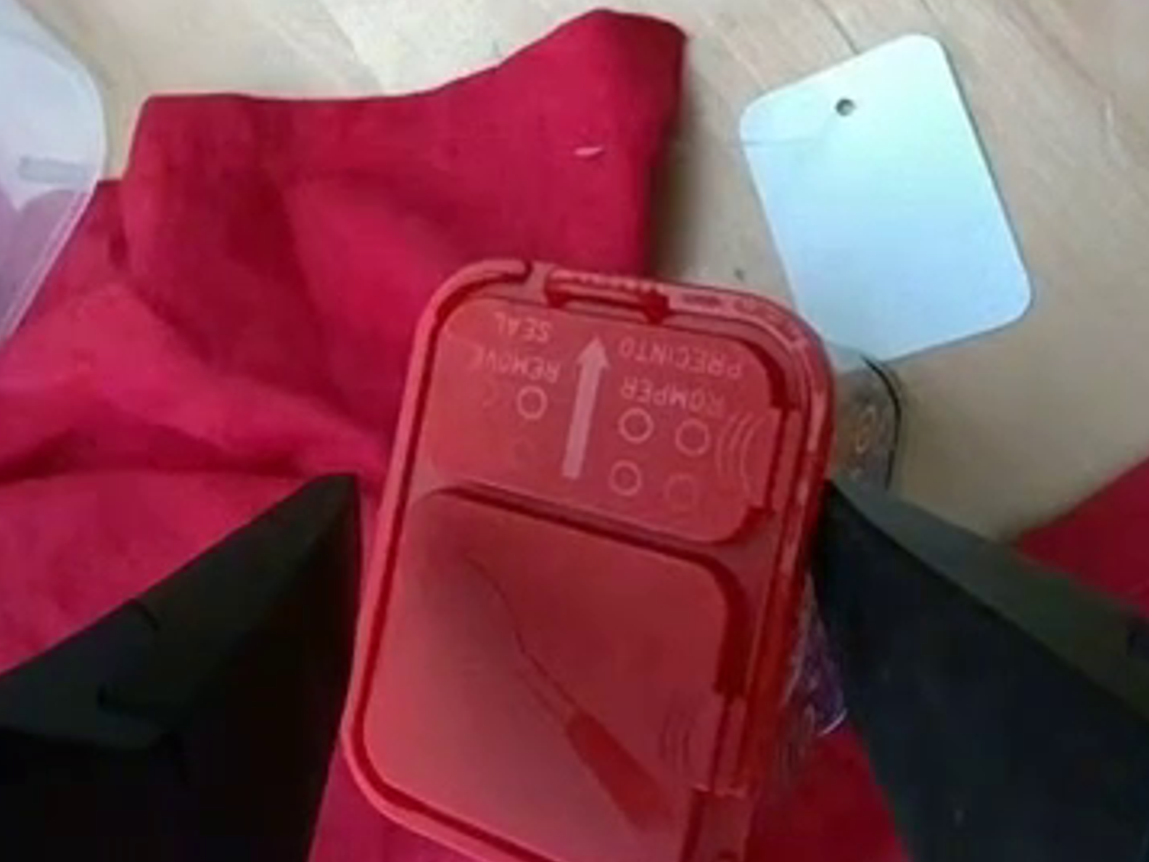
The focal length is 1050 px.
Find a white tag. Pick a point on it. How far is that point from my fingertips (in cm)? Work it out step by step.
Where the fingertips would meet: at (562, 527), depth ≈ 11.0 cm
White tag: at (883, 191), depth ≈ 17.5 cm
Forward = object depth - fingertip depth = 17.5 - 11.0 = 6.5 cm
Right of the fingertips ≈ 6.0 cm
Down from the fingertips ≈ -4.5 cm
Total distance = sqrt(forward^2 + right^2 + down^2) = sqrt(6.5^2 + 6.0^2 + (-4.5)^2) = 9.9 cm
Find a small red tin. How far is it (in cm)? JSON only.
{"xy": [593, 574], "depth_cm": 10.4}
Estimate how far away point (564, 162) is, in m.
0.187
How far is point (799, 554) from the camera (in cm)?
10.0
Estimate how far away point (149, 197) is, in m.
0.214
